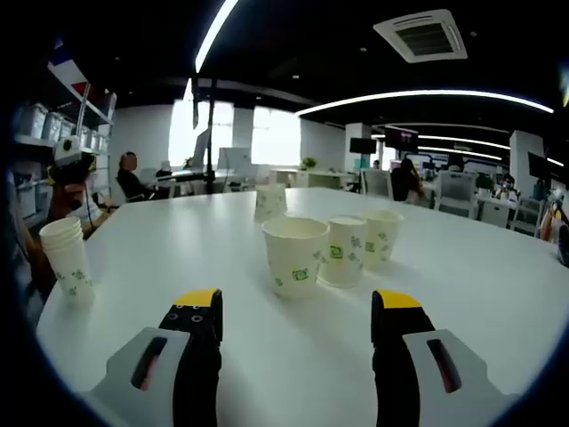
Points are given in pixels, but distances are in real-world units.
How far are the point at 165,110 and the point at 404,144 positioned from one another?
5.389 metres

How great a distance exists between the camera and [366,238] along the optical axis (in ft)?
0.815

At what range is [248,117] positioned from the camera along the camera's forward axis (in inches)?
192.89

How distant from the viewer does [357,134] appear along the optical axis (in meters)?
6.064

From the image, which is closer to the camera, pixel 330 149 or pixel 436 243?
pixel 436 243

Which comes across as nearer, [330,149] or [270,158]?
[270,158]

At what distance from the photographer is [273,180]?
202.32 inches

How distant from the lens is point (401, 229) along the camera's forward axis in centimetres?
44.2

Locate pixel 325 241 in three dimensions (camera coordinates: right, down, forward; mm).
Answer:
(34, 35, 193)

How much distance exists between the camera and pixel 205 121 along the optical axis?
13.841 feet

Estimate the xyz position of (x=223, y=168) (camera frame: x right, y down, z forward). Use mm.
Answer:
(-1768, -1000, 4505)

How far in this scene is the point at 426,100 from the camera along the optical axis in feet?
10.554

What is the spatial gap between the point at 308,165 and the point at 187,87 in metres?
3.436

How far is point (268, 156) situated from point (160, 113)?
3.428 metres

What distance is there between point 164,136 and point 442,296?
17.372 feet

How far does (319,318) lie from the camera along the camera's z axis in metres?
0.171

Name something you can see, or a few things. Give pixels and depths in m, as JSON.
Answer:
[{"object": "white table", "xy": [293, 356], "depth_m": 0.124}]

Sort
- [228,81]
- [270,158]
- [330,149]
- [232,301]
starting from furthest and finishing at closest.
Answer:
[330,149] > [270,158] > [228,81] > [232,301]
